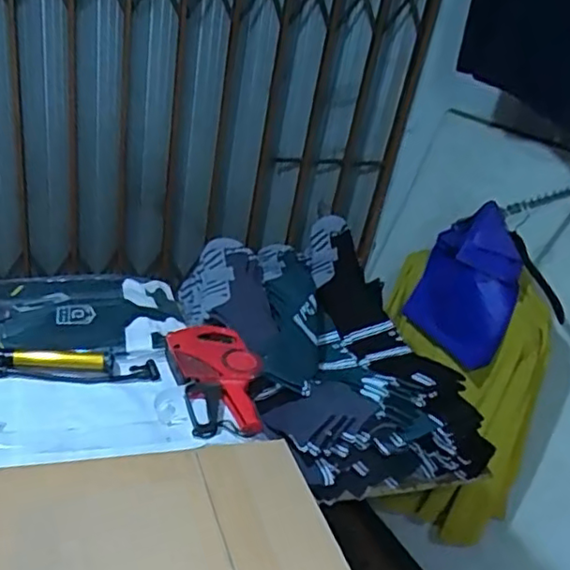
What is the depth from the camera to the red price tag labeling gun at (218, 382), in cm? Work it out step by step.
Edges: (207, 323), (207, 438)
Physical size across the line of sight ≈ 17.1 cm
Apparent size = 438 - 323 = 115 px
Focal length ≈ 620 px
Depth = focal length * physical size / apparent size = 620 * 17.1 / 115 = 92.2 cm
